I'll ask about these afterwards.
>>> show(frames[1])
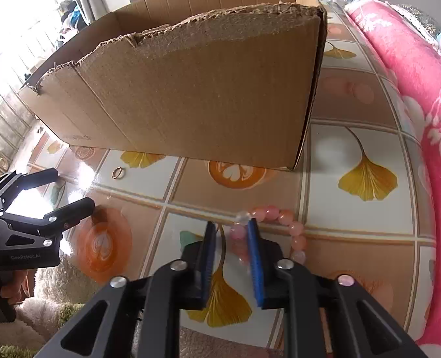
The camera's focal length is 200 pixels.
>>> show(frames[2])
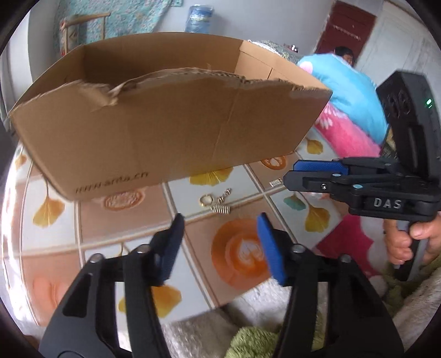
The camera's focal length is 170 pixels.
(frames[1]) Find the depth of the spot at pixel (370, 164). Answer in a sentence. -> The spot at pixel (370, 164) lies at roughly 12.7 cm from the camera.
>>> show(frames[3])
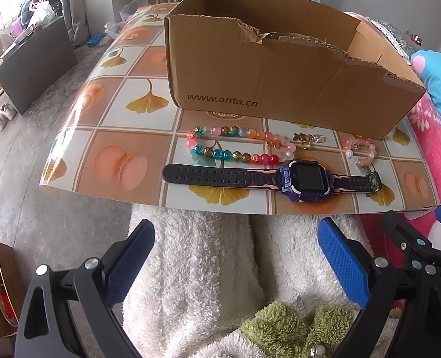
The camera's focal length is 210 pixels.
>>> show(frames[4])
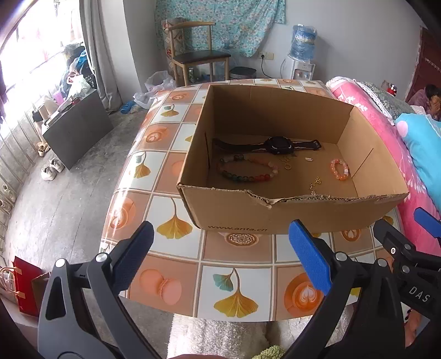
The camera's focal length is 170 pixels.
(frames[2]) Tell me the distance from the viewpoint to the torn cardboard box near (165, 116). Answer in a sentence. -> Looking through the camera, the torn cardboard box near (165, 116) is about 9.9 cm away.
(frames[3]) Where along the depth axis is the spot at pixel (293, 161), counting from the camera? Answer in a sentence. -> Measured from the camera, the spot at pixel (293, 161) is 18.8 cm away.
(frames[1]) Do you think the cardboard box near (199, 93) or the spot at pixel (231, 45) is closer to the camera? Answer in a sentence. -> Looking at the cardboard box near (199, 93) and the spot at pixel (231, 45), what sits nearer the lens is the spot at pixel (231, 45).
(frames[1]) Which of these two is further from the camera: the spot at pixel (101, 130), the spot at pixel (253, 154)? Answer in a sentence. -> Measured from the camera, the farther of the spot at pixel (101, 130) and the spot at pixel (253, 154) is the spot at pixel (101, 130).
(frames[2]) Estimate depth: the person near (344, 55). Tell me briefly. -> The depth of the person near (344, 55) is 113.7 cm.
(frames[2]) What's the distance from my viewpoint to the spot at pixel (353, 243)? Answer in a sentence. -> The estimated depth of the spot at pixel (353, 243) from the camera is 17.3 cm.
